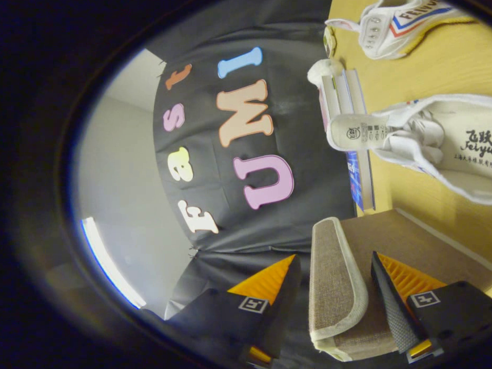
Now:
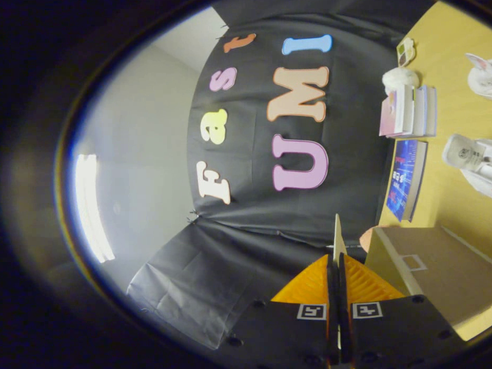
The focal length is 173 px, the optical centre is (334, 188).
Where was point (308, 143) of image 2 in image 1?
[266, 157]
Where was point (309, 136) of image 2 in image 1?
[265, 150]
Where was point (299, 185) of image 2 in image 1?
[273, 199]
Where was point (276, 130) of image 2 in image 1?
[234, 154]
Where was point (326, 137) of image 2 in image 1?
[282, 147]
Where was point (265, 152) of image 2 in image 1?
[231, 176]
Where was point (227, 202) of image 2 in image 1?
[216, 231]
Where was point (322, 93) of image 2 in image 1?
[264, 106]
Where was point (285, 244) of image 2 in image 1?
[280, 257]
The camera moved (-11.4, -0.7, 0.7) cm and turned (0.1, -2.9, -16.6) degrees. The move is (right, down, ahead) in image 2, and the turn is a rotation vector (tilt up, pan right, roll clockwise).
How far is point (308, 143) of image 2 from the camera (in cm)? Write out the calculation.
Same point in image 1: (266, 157)
Lens distortion: too large to triangulate
Estimated depth ≈ 84.7 cm
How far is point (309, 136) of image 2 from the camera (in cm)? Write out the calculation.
Same point in image 1: (265, 150)
Lens distortion: too large to triangulate
Estimated depth ≈ 83.5 cm
